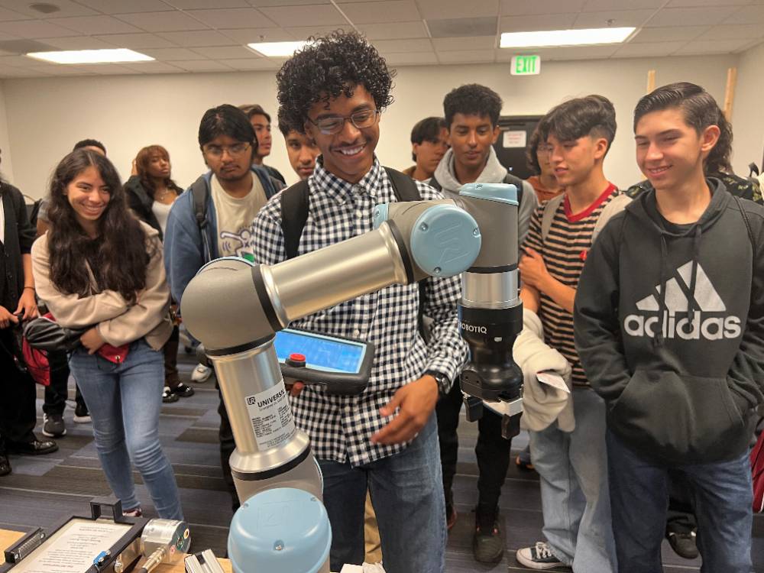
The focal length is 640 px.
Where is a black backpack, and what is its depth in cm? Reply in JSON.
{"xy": [301, 216], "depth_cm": 128.5}
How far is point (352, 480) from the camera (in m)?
1.302
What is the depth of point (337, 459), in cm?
127.3
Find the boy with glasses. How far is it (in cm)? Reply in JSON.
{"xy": [219, 218], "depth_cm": 213.2}
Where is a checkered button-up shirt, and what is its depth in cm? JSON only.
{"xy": [365, 317], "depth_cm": 127.0}
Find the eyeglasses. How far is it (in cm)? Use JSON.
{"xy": [340, 121], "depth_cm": 118.1}
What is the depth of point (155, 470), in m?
1.980
